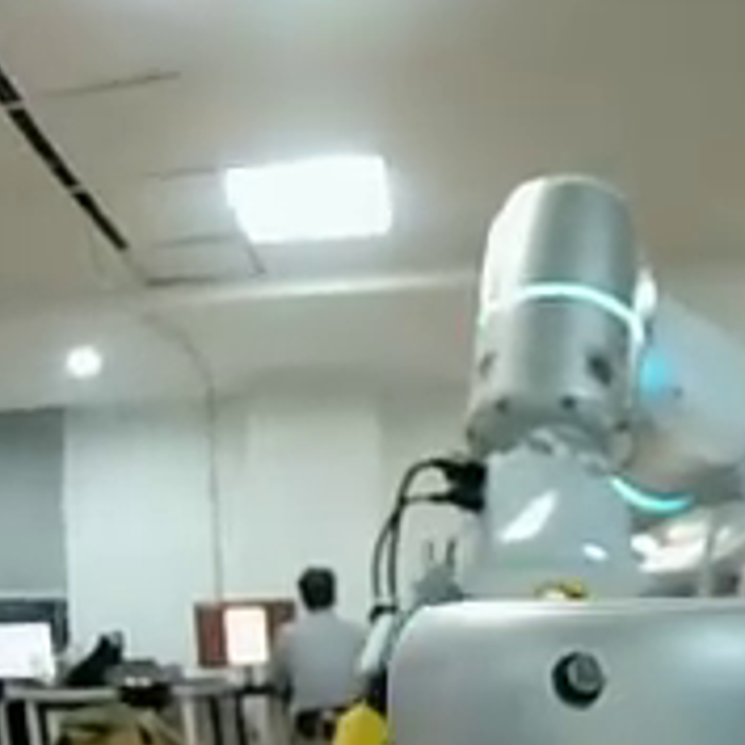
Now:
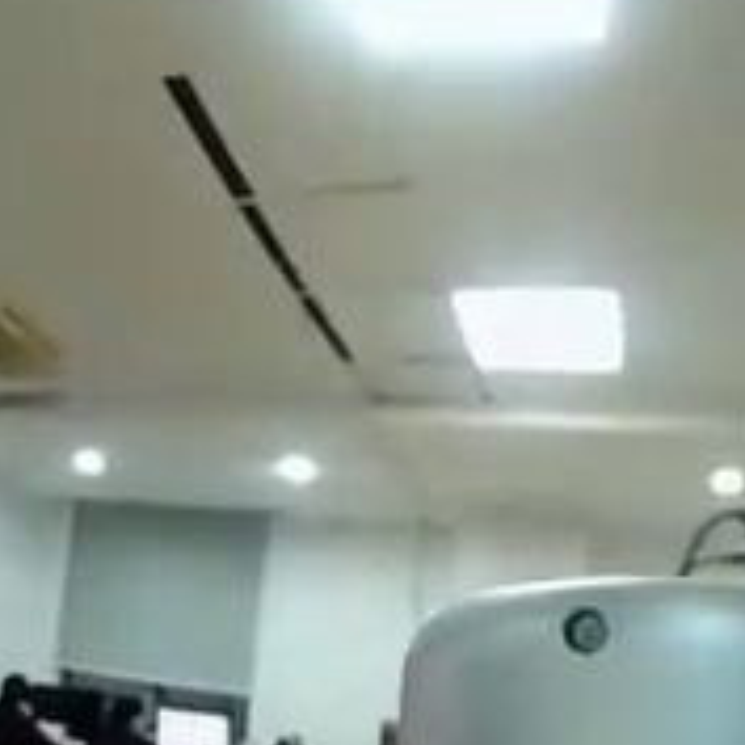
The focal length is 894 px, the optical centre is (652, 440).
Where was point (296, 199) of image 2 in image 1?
[63, 100]
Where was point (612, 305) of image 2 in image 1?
[379, 170]
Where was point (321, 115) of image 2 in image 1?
[85, 15]
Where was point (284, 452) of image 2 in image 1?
[69, 348]
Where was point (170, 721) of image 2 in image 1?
out of view
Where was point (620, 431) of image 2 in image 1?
[395, 290]
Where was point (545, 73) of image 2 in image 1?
out of view
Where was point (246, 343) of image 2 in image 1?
[24, 244]
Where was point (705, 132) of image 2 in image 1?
[464, 2]
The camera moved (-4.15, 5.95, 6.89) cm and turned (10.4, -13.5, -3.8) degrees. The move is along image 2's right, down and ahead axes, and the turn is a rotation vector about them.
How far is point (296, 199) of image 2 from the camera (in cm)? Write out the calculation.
In image 1: (63, 100)
Lens distortion: too large to triangulate
Estimated depth ≈ 257.8 cm
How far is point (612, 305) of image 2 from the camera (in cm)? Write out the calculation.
In image 1: (379, 170)
Lens distortion: too large to triangulate
Estimated depth ≈ 322.5 cm
